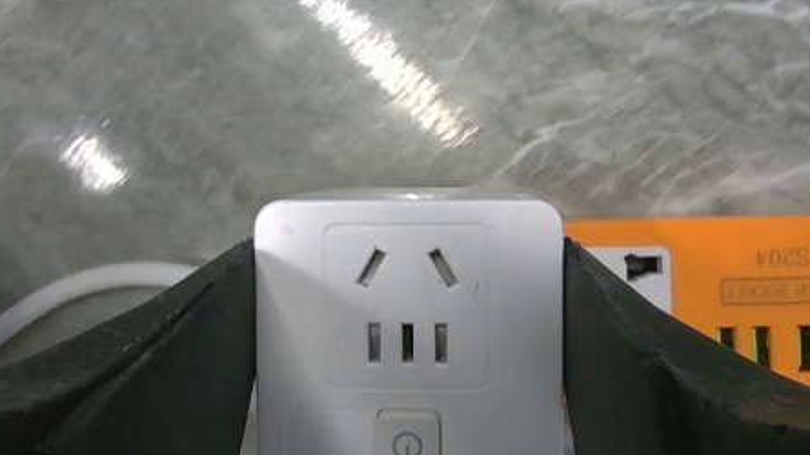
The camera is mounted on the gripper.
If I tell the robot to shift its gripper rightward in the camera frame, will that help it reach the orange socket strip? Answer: yes
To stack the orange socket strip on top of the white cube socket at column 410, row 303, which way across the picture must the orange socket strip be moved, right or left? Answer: left
